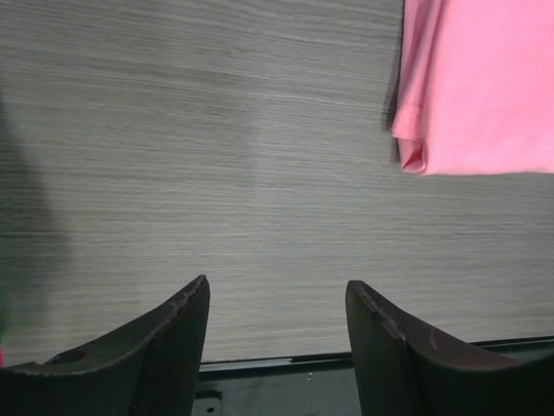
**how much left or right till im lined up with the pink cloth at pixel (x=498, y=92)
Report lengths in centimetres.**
15.9 cm to the right

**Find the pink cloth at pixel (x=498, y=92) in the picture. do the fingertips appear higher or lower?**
Lower

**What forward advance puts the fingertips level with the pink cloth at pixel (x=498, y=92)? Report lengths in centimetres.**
Around 17.7 cm

